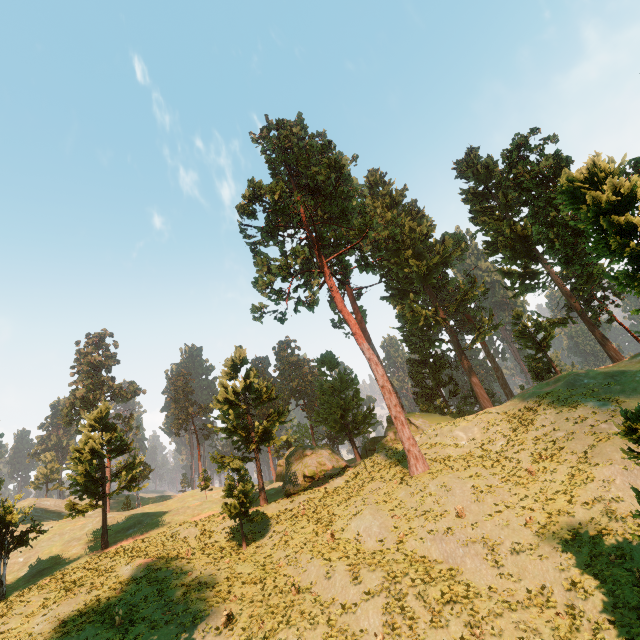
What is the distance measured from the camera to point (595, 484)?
63.0ft

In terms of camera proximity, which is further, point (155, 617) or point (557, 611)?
point (155, 617)

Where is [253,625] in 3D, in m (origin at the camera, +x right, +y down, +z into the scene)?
(-3.40, 15.62, 16.36)

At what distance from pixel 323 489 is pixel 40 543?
33.0m

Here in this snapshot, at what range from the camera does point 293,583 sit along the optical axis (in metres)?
18.5

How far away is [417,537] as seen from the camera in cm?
2000

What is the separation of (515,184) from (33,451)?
362 feet

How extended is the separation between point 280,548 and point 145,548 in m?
13.4

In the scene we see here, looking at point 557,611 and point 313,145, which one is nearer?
point 557,611

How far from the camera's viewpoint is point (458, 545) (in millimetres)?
18359

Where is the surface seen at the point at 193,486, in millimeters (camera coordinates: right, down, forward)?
(-30810, 40552, 77938)

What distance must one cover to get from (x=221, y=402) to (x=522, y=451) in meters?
28.3

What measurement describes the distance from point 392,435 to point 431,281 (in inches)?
1025

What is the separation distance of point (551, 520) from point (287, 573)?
1587cm

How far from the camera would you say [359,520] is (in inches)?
898

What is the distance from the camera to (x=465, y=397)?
53812 mm

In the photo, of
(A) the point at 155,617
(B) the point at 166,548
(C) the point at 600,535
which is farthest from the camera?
(B) the point at 166,548

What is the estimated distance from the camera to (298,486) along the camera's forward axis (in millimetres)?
31719

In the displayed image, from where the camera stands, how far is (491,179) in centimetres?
5219

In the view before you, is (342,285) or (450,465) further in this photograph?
(342,285)

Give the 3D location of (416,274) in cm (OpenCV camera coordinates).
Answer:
(1526, -719, 5059)

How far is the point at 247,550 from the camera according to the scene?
23.6 metres

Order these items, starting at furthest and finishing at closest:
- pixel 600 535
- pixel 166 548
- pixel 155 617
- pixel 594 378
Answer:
pixel 594 378
pixel 166 548
pixel 155 617
pixel 600 535
